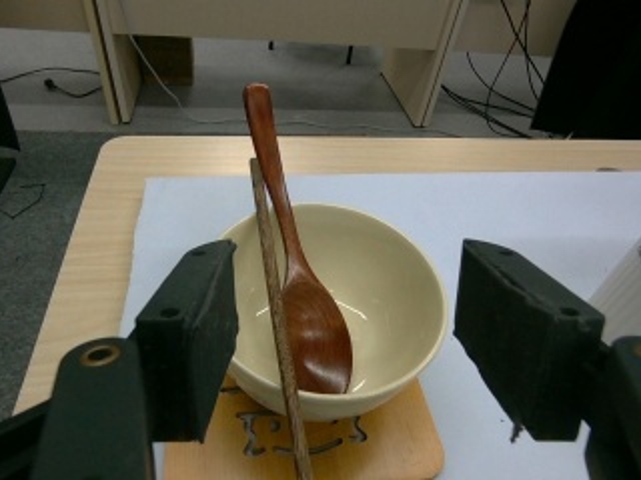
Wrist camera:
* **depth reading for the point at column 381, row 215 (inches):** 14
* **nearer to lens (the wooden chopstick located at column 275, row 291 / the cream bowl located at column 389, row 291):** wooden chopstick
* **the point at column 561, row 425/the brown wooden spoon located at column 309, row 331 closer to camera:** point at column 561, row 425
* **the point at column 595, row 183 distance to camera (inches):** 17
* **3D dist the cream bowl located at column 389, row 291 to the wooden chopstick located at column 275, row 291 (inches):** 3
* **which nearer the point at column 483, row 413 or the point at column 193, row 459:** point at column 193, row 459
